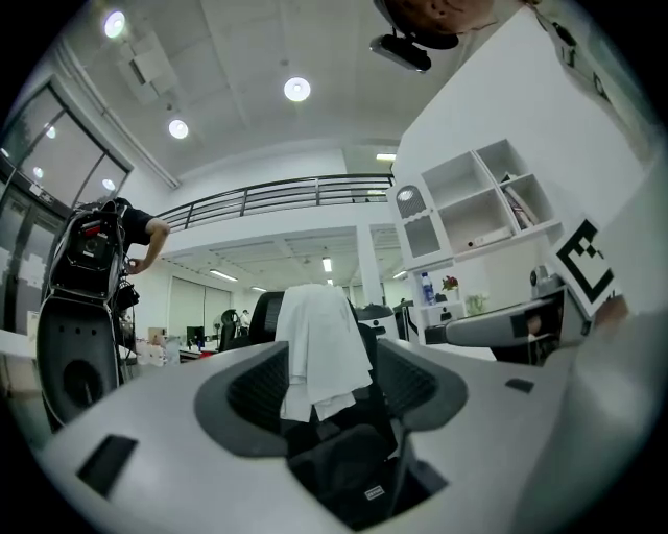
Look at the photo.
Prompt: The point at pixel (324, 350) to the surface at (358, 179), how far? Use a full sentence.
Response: Between the point at pixel (324, 350) and the surface at (358, 179), the distance is 11.3 ft.

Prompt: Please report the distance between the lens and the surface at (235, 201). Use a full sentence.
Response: The surface at (235, 201) is at a depth of 8.8 ft.

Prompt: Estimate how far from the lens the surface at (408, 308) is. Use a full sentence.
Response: Seen from the camera, the surface at (408, 308) lies at a depth of 5.5 ft.

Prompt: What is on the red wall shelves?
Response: The wall shelves are white, not red; they hold a few books or folders.

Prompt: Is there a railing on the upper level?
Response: Yes, a dark one.

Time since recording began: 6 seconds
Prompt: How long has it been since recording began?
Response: It has been 6 seconds since recording began.

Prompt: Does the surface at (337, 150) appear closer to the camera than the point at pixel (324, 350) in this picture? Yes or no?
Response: no

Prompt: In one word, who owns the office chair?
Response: Unknown

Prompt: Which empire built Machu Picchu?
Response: Machu Picchu was built by the Inca Empire.

